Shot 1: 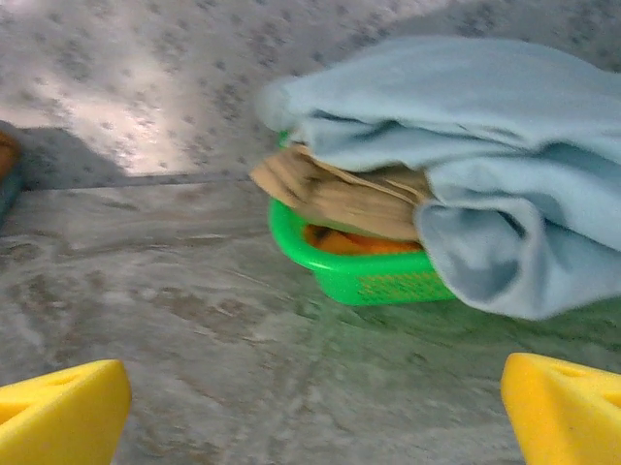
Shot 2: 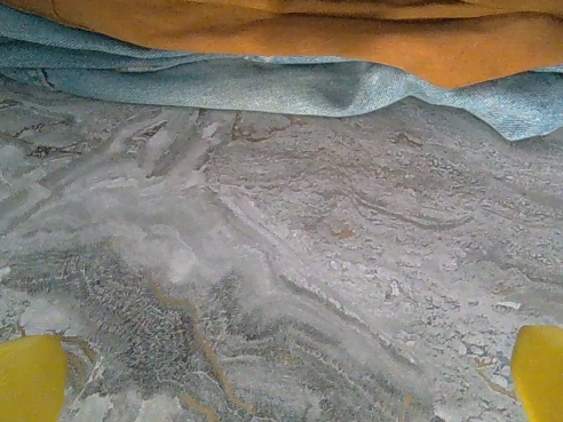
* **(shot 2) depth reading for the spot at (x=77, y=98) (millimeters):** 239
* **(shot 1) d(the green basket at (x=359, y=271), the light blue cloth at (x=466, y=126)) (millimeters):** 118
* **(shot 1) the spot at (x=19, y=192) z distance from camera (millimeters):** 543
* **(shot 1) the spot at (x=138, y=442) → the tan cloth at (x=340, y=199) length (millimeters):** 239
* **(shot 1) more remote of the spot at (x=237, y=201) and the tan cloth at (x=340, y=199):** spot at (x=237, y=201)
